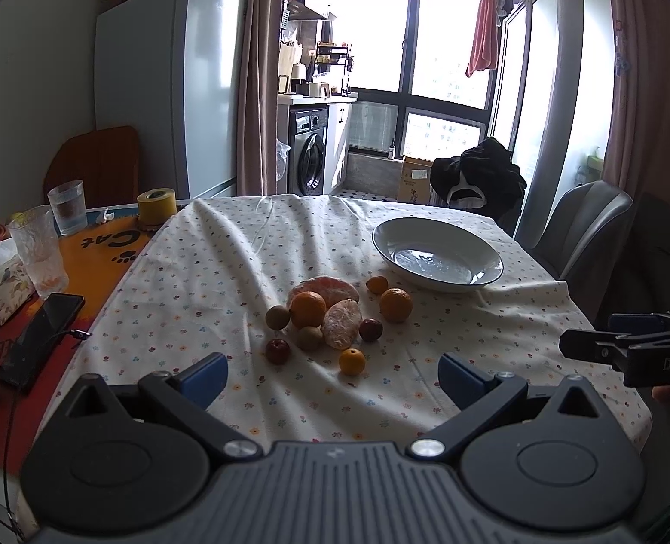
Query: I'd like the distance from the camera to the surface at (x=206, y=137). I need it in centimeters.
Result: It's 104.5 centimeters away.
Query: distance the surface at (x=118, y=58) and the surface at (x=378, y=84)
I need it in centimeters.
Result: Straight line: 239.4 centimeters.
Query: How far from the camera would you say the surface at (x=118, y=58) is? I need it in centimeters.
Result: About 79.7 centimeters from the camera.
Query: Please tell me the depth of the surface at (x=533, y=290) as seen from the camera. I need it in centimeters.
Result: Looks like 43.9 centimeters.
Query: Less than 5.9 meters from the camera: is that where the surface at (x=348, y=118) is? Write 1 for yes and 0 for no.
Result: 1
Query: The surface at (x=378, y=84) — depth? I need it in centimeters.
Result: 262.3 centimeters or so.
